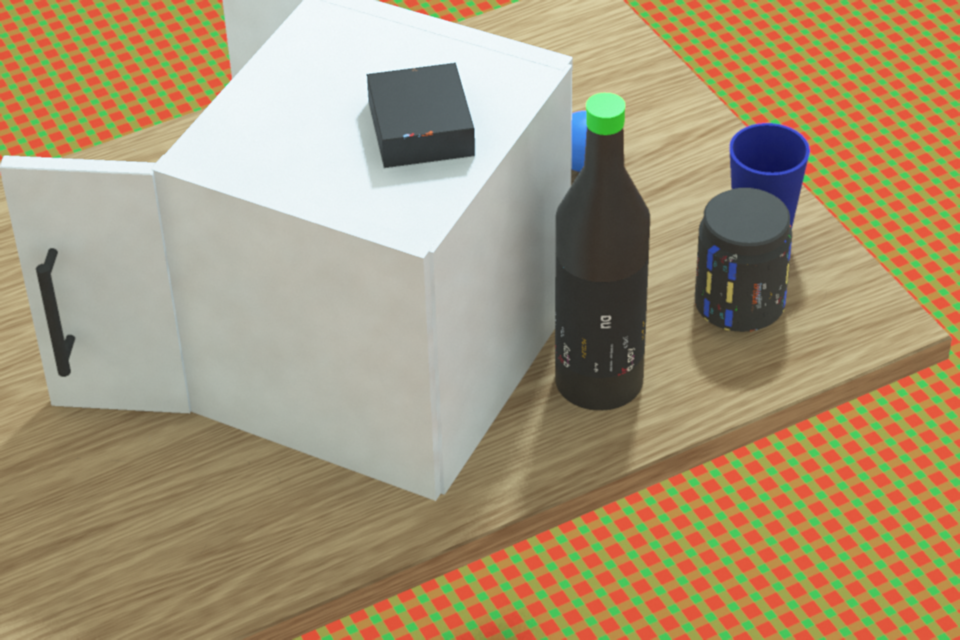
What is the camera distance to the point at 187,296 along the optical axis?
6.070ft

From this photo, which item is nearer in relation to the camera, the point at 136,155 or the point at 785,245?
the point at 785,245

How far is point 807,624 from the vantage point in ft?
9.222

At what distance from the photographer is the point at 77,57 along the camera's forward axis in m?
3.638

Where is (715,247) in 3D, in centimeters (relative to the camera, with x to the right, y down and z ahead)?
(20.0, -6.2, 195.4)

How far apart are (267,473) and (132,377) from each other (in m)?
0.141

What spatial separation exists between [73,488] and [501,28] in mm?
706

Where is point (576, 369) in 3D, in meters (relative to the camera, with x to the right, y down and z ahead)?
(0.080, 0.041, 1.919)

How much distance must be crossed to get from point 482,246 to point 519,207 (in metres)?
0.067

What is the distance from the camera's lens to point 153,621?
5.889 feet

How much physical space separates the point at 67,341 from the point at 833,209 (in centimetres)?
169.9

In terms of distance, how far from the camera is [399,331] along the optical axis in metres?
1.756

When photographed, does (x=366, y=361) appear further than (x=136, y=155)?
No

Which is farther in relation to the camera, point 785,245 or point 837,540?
point 837,540

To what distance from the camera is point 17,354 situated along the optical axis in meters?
2.007

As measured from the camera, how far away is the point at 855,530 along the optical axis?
2.915 metres

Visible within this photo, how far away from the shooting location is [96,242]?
71.57 inches
